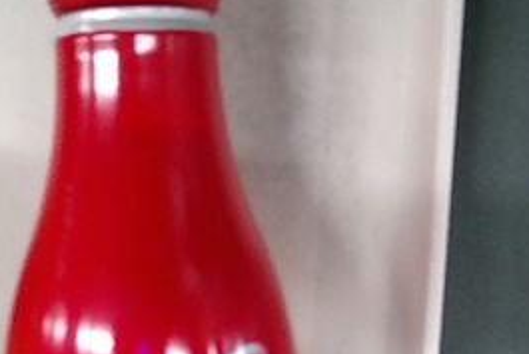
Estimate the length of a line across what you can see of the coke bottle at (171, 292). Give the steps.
True size: about 4.5 cm
Edges: (16, 292), (280, 292)
Apparent size = 280 - 16 = 264 px
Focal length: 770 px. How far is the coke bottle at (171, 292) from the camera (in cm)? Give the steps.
Depth = focal length * true size / apparent size = 770 * 4.5 / 264 = 13.1 cm
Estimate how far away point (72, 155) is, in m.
0.13
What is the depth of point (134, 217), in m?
0.12
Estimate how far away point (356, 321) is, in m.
0.17
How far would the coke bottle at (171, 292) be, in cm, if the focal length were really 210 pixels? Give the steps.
Depth = focal length * true size / apparent size = 210 * 4.5 / 264 = 3.6 cm
